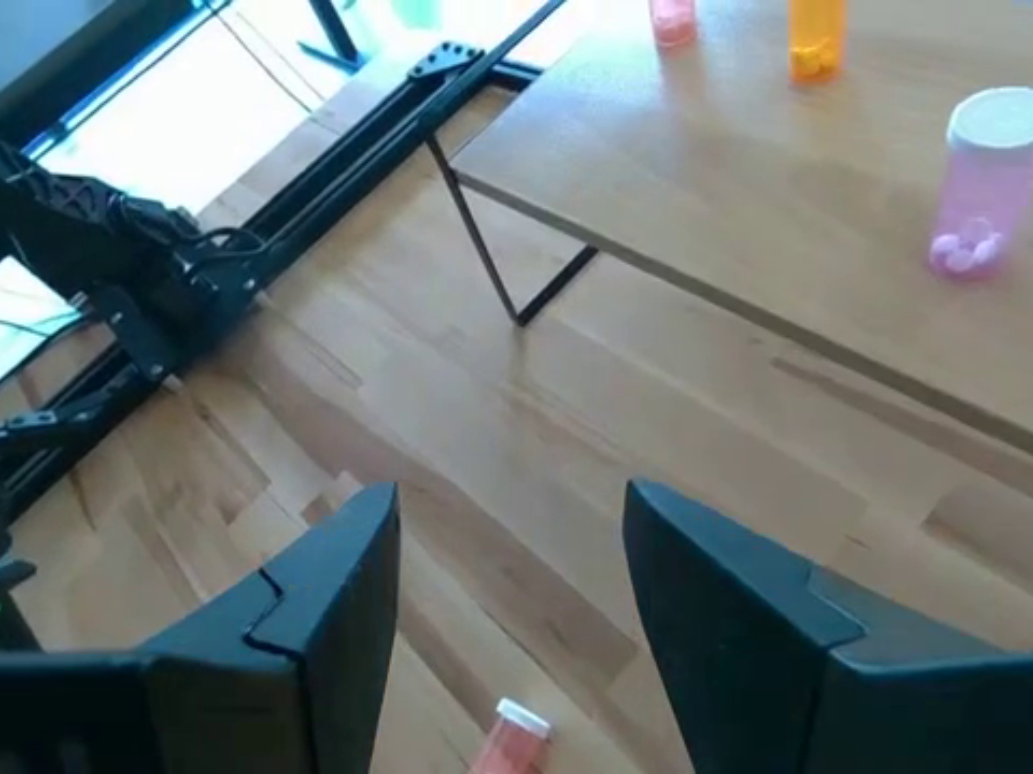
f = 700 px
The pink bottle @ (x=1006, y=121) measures 2.9 centimetres across.
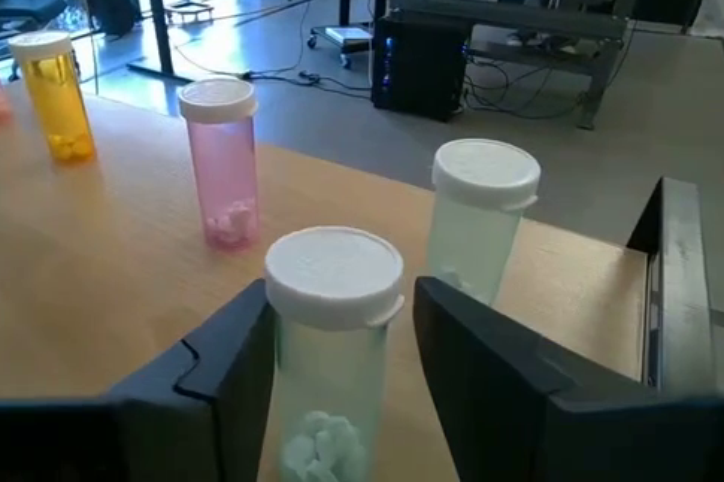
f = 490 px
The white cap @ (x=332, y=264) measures 2.4 centimetres across.
